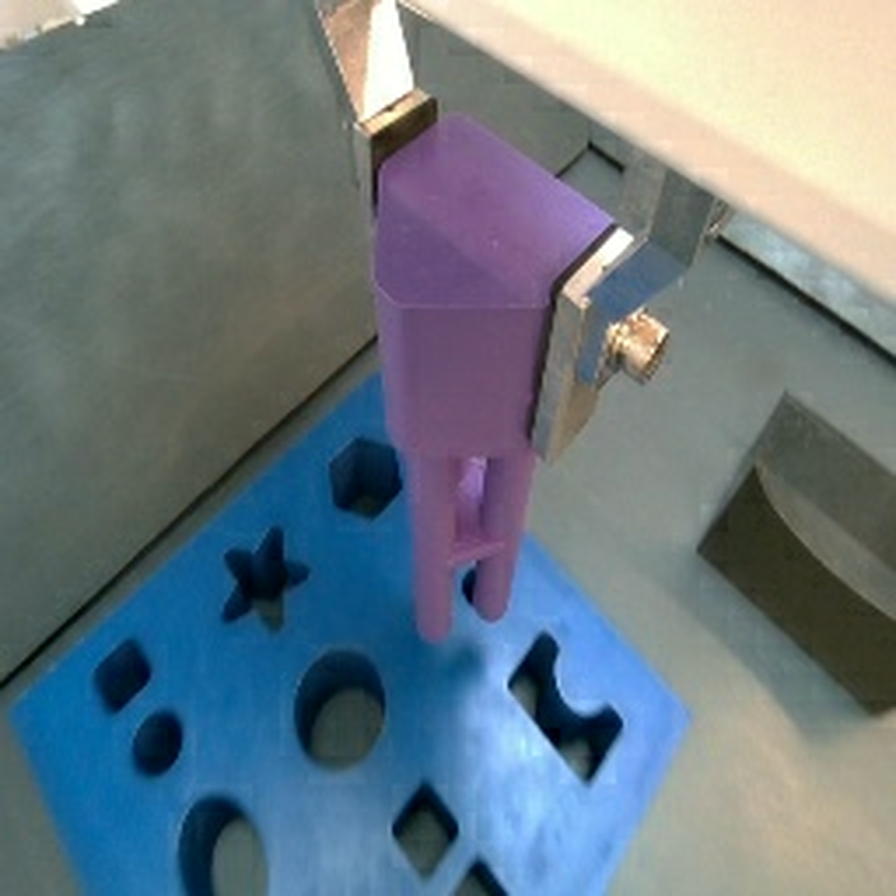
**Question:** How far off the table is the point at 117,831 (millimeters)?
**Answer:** 44

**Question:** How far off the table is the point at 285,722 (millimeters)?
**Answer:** 45

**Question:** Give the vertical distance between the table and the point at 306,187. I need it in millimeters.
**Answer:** 68

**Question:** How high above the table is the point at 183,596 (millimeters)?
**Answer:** 44

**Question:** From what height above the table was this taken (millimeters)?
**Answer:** 305

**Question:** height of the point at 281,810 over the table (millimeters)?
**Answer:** 45

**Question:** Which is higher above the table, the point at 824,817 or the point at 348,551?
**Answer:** point at 348,551

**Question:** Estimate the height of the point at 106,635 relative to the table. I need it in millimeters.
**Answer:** 43

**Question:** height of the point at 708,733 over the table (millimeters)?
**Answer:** 0

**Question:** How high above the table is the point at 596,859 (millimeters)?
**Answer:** 47

